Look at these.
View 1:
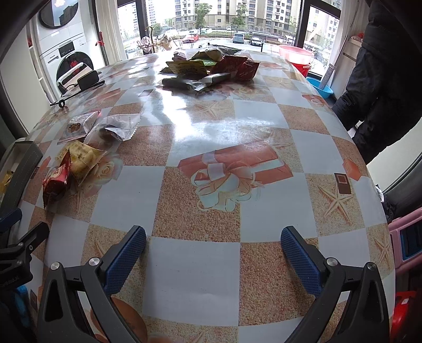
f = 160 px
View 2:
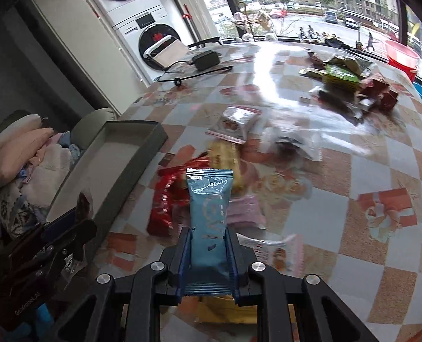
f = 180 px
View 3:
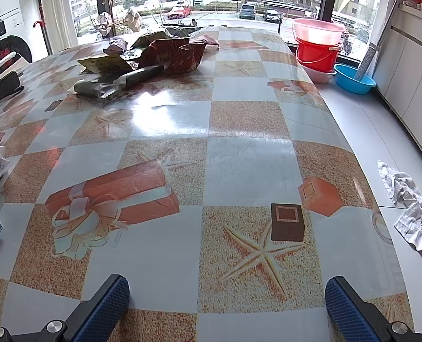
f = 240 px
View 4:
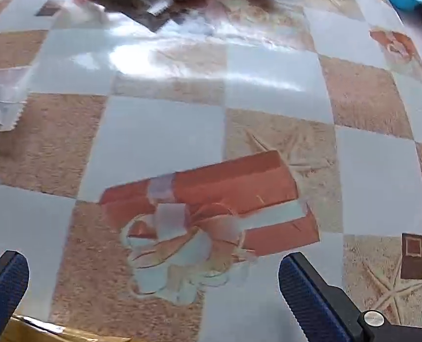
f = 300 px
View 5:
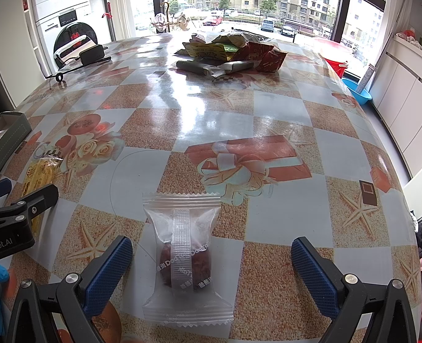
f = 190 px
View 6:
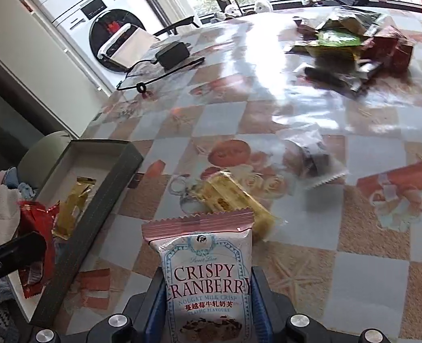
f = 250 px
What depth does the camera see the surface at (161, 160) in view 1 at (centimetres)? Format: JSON {"answer_cm": 14.9}
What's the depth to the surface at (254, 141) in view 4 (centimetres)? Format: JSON {"answer_cm": 15.8}
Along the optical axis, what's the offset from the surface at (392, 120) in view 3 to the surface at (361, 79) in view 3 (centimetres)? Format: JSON {"answer_cm": 20.1}
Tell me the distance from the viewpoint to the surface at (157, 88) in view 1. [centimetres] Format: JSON {"answer_cm": 23.9}
